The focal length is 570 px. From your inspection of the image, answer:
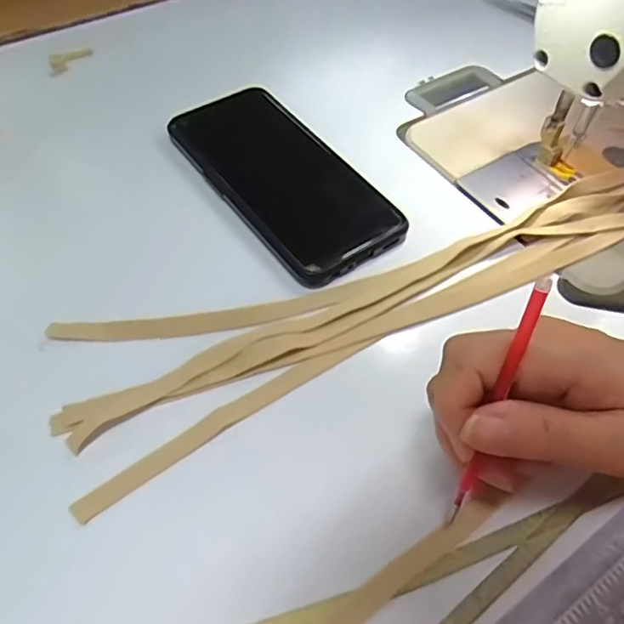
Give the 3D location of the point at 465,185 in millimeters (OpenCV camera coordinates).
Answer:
(99, -81, 370)

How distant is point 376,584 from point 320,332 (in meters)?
0.120

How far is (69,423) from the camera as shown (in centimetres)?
26.3

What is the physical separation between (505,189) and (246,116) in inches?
7.02

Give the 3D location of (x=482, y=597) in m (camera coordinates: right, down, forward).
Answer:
(0.068, 0.114, 0.229)

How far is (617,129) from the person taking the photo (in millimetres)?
403

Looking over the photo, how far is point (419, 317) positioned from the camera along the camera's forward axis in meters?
0.308

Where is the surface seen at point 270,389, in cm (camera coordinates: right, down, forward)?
(-2.0, 3.8, 27.7)

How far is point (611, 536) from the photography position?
24.4 centimetres

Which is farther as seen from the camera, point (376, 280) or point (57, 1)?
point (57, 1)

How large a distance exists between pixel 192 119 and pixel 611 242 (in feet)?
0.902

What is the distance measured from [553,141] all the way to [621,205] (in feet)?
0.191

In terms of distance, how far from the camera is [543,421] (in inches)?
8.02

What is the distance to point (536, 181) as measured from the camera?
376 millimetres

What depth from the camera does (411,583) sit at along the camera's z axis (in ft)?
0.760

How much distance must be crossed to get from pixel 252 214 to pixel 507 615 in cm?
23.4

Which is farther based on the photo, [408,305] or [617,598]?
[408,305]

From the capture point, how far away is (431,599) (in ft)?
0.747

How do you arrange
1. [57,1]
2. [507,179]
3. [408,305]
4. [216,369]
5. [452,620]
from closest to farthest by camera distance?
1. [452,620]
2. [216,369]
3. [408,305]
4. [507,179]
5. [57,1]

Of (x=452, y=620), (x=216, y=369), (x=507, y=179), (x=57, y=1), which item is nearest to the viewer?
(x=452, y=620)

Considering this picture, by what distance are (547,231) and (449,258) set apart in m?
0.067

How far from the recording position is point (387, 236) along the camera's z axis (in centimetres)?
32.7

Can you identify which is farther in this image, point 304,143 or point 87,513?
point 304,143
